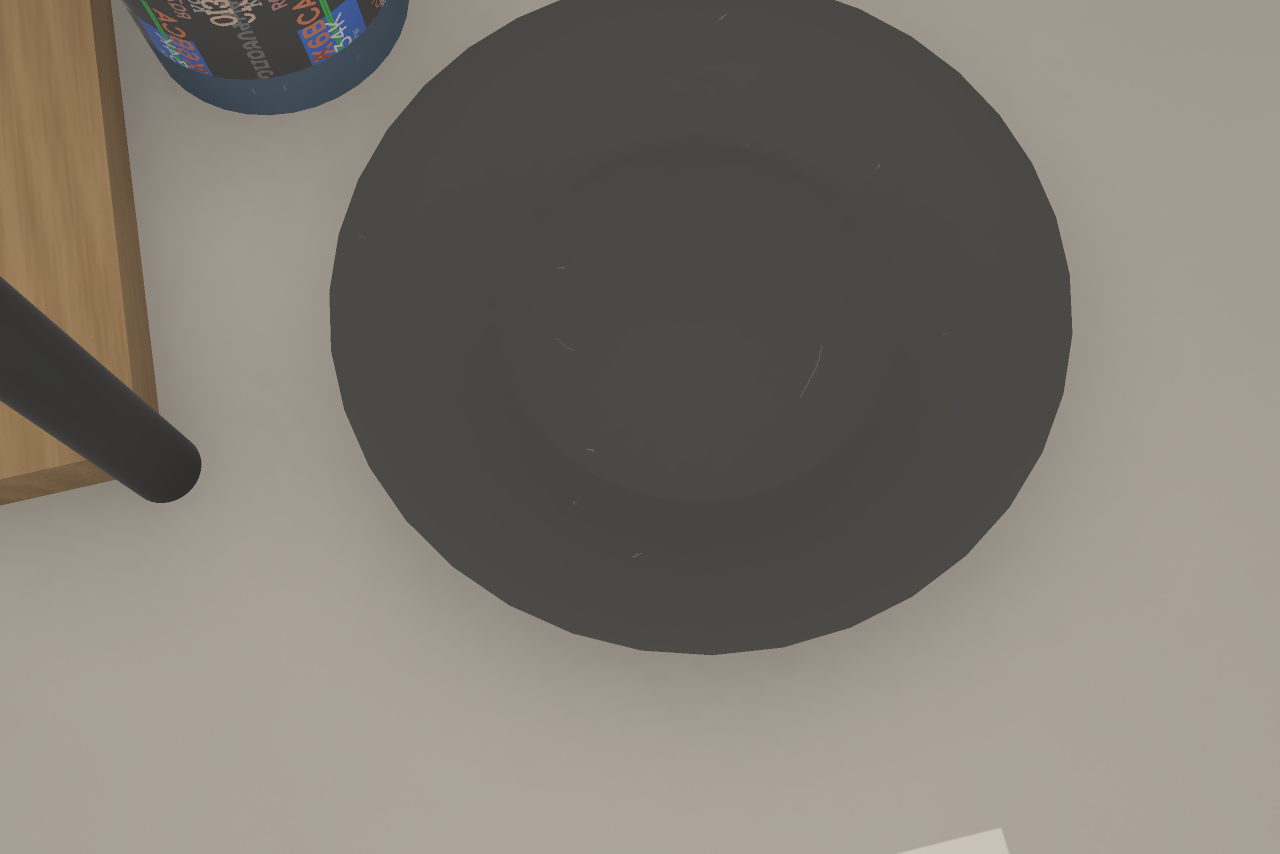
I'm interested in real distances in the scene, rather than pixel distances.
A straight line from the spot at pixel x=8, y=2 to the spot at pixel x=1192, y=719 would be 0.313 m long.
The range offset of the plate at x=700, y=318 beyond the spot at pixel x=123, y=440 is 0.041 m.
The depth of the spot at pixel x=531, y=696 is 0.259 m.
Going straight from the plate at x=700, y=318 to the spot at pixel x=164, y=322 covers 0.123 m.
